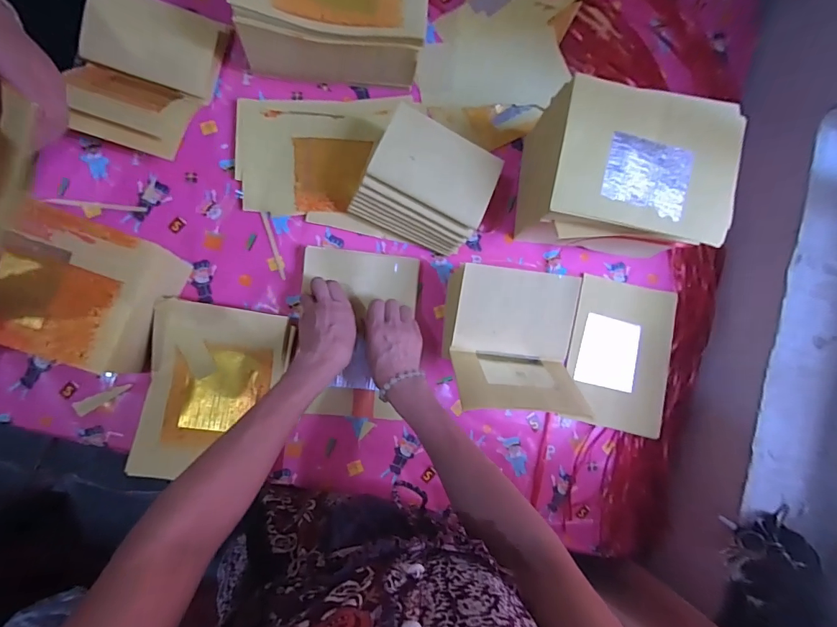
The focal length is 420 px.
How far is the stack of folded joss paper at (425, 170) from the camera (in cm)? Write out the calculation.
Edges: (372, 155), (485, 212)
Physical span ≈ 17.5 cm
Span in pixels = √((485 − 372)² + (212 − 155)²) = 127 px
Distance from the camera = focal length × physical span / span in pixels = 420 × 17.5 / 127 = 57.9 cm
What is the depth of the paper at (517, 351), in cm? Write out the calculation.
Edges: (515, 268), (515, 409)
Physical span ≈ 17.8 cm
Span in pixels = 409 − 268 = 141 px
Distance from the camera = focal length × physical span / span in pixels = 420 × 17.8 / 141 = 53.0 cm
